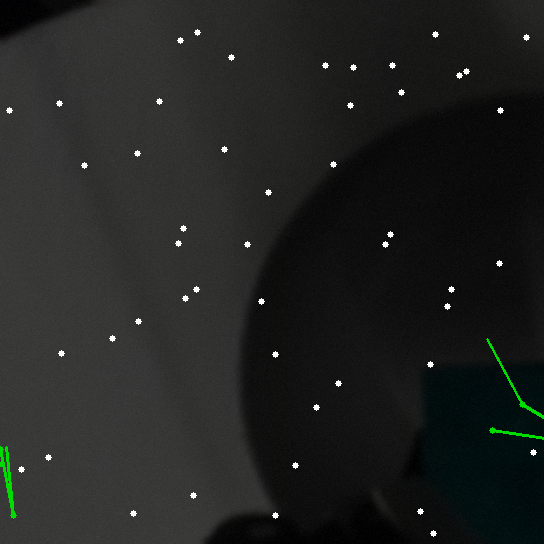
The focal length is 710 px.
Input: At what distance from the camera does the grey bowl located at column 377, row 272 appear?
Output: The camera is separated from the grey bowl located at column 377, row 272 by 26 centimetres.
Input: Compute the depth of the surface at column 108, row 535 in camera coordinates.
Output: The surface at column 108, row 535 has a depth from the camera of 30 centimetres.
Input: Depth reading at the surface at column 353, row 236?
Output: The camera is separated from the surface at column 353, row 236 by 25 centimetres.
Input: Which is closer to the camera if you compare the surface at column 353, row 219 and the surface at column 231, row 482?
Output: From the camera's viewpoint, the closer of the surface at column 353, row 219 and the surface at column 231, row 482 is the surface at column 353, row 219.
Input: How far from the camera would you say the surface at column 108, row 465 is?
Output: The camera sees the surface at column 108, row 465 at a depth of 29 centimetres.
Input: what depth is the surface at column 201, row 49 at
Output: The camera sees the surface at column 201, row 49 at a depth of 27 centimetres.
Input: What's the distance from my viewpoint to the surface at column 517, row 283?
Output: The surface at column 517, row 283 is at a depth of 25 centimetres.
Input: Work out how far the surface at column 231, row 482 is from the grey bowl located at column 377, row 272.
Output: From the surface at column 231, row 482 to the grey bowl located at column 377, row 272 it is 10 centimetres.
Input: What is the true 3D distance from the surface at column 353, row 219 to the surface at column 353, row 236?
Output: distance from the surface at column 353, row 219 to the surface at column 353, row 236 is roughly 1 centimetre
